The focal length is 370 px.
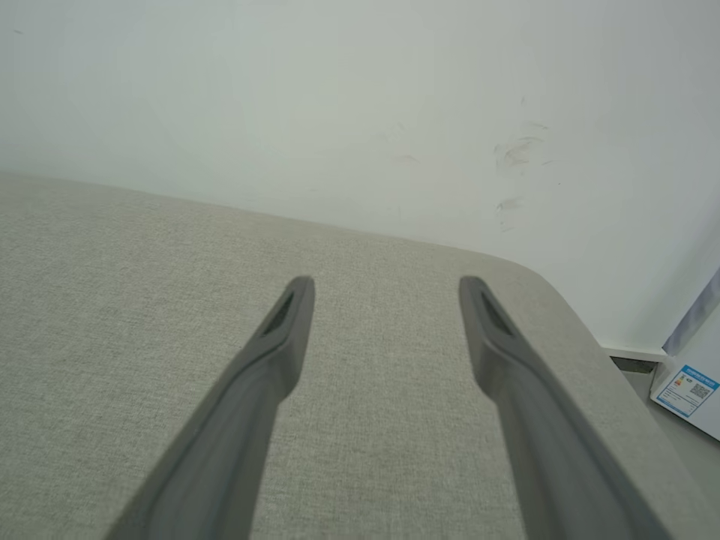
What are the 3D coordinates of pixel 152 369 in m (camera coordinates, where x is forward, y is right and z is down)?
(0.239, -0.131, 0.063)

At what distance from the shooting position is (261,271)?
351 millimetres

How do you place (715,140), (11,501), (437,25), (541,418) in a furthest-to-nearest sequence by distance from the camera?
(715,140), (437,25), (11,501), (541,418)

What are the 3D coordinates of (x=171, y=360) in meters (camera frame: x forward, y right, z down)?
(0.247, -0.123, 0.059)

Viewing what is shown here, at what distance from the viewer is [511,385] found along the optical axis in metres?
0.07

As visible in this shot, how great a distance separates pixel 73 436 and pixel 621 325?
0.95 metres

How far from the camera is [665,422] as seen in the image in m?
0.71

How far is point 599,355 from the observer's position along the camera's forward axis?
351mm

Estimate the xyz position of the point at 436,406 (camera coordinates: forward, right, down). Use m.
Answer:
(0.254, 0.054, 0.095)

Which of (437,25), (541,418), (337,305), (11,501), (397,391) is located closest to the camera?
(541,418)

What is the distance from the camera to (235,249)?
0.38 m

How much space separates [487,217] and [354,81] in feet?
1.08

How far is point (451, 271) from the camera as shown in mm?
424

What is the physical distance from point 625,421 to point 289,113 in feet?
1.95

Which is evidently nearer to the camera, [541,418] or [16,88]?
[541,418]

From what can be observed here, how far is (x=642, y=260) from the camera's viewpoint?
71.0 centimetres

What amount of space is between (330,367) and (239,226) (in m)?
0.23

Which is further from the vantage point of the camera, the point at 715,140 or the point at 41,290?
the point at 715,140

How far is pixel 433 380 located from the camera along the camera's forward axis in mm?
273

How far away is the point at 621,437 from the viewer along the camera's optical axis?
0.26 metres

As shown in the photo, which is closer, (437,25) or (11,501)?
(11,501)

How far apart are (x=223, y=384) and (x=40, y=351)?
239 millimetres

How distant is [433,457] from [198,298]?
0.21m
